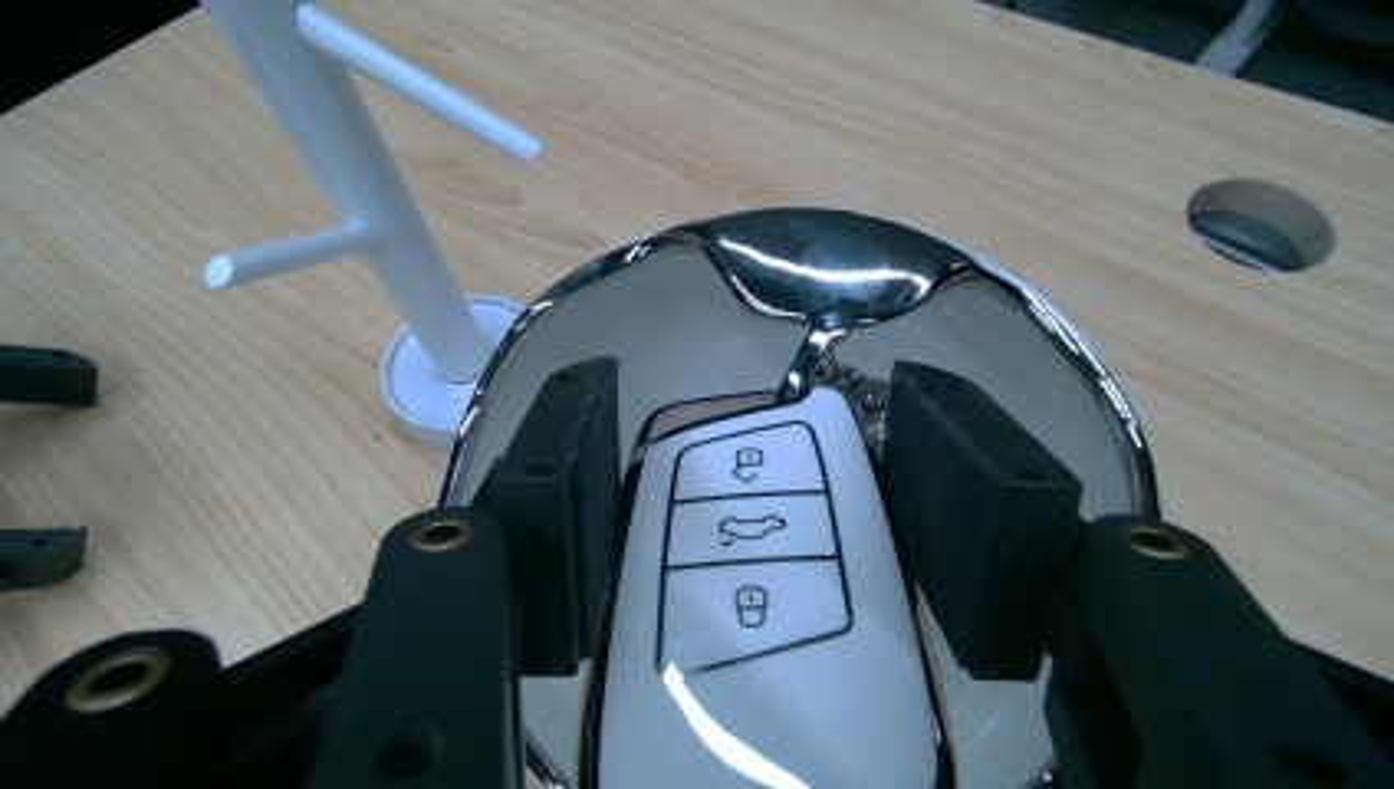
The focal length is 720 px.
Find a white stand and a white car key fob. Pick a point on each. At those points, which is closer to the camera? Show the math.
White stand: pixel (297, 47), depth: about 14.8 cm
White car key fob: pixel (761, 682), depth: about 8.0 cm
Compare the depths: 8.0 < 14.8
Answer: white car key fob
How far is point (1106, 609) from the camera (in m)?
0.063
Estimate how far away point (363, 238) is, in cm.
18.5
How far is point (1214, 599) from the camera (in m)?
0.060
